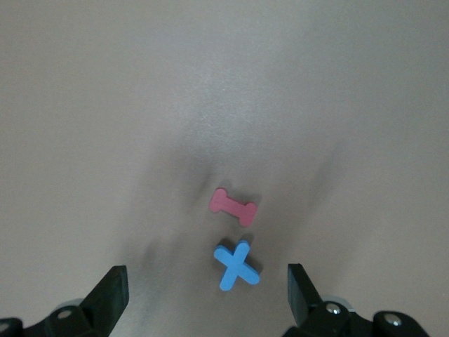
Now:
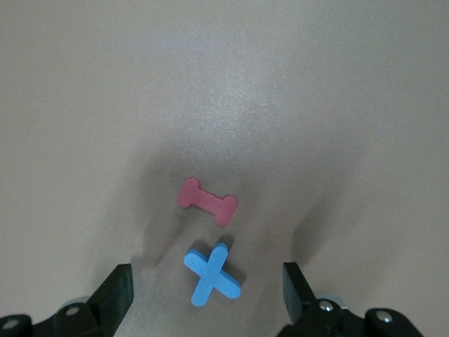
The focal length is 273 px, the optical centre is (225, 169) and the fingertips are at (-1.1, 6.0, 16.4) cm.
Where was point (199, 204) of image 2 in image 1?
[226, 209]
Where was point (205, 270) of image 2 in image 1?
[231, 262]
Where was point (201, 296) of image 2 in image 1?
[228, 283]
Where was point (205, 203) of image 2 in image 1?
[231, 208]
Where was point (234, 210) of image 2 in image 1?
[254, 214]
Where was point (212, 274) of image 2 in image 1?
[236, 265]
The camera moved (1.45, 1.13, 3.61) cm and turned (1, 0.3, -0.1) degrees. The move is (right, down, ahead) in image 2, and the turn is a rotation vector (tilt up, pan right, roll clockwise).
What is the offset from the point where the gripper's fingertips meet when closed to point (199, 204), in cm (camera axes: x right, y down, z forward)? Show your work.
In image 1: (226, 209)
Lens distortion: small
With the camera's turn undone = (226, 209) rotated by (-1, -0.3, 0.1) degrees = (224, 214)
Parallax in x = 224 − 199 = 25 px
Pixels from centre = 224 − 225 = -1 px
Depth = (focal length × move right − pixels from centre × move ahead) ÷ parallax = (273 × 1.45 − (-1) × 3.61) ÷ 25 = (395.85 − (-3.61)) ÷ 25 = 399.46 ÷ 25 = 16.0 cm
Right of the camera = (x − centre x) × depth ÷ focal length = (199 − 225) × 16.0 ÷ 273 = -1.5 cm
Down from the camera = (y − centre y) × depth ÷ focal length = (204 − 169) × 16.0 ÷ 273 = 2.1 cm
Offset = (right, down, depth) − fingertips = (-1.5, 2.1, 16.0) − (-1.1, 6.0, 16.4) = (-0.4, -3.9, -0.4) cm
If I closed now, would that point be between the fingertips? no
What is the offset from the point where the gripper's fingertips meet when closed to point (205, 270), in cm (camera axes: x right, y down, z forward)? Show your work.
In image 1: (231, 262)
Lens distortion: small
With the camera's turn undone = (231, 262) rotated by (-1, -0.3, 0.1) degrees = (229, 267)
Parallax in x = 229 − 205 = 24 px
Pixels from centre = 229 − 225 = 4 px
Depth = (focal length × move right − pixels from centre × move ahead) ÷ parallax = (273 × 1.45 − 4 × 3.61) ÷ 24 = (395.85 − 14.44) ÷ 24 = 381.41 ÷ 24 = 15.9 cm
Right of the camera = (x − centre x) × depth ÷ focal length = (205 − 225) × 15.9 ÷ 273 = -1.2 cm
Down from the camera = (y − centre y) × depth ÷ focal length = (270 − 169) × 15.9 ÷ 273 = 5.9 cm
Offset = (right, down, depth) − fingertips = (-1.2, 5.9, 15.9) − (-1.1, 6.0, 16.4) = (-0.1, -0.1, -0.5) cm
If I closed now, would that point be between the fingertips? yes
